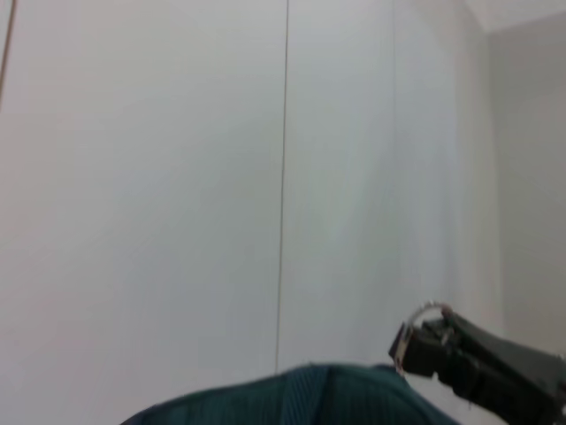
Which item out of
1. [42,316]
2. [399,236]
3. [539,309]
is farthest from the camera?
[539,309]

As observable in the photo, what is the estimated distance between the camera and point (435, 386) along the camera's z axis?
3.459 feet

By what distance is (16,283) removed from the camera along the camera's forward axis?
40.7 centimetres

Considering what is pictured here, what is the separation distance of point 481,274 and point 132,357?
45.10 inches

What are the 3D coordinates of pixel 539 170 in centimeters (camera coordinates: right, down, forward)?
(77.3, -13.1, 160.1)

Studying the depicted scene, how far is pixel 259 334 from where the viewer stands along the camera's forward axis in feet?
2.08

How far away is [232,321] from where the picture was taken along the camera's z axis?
0.60 m

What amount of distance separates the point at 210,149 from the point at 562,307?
1268 mm

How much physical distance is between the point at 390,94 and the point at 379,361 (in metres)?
0.51

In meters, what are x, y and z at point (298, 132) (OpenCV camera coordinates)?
(0.030, -0.117, 0.759)

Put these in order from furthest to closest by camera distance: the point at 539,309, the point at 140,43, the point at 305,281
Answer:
the point at 539,309 → the point at 305,281 → the point at 140,43

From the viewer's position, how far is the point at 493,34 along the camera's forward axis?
1.79 meters

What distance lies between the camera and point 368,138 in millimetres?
944

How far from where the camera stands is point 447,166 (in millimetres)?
1286

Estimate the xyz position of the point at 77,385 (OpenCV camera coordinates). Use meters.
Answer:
(-0.161, 0.137, 0.438)

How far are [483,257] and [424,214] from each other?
422mm

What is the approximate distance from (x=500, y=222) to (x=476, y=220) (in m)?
0.24

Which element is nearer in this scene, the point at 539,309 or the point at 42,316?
the point at 42,316

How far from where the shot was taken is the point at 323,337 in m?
0.75

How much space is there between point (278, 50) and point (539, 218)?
114.5 cm

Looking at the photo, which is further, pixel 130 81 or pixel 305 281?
pixel 305 281

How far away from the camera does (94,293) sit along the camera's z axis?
0.46 m

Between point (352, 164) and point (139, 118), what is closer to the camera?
point (139, 118)
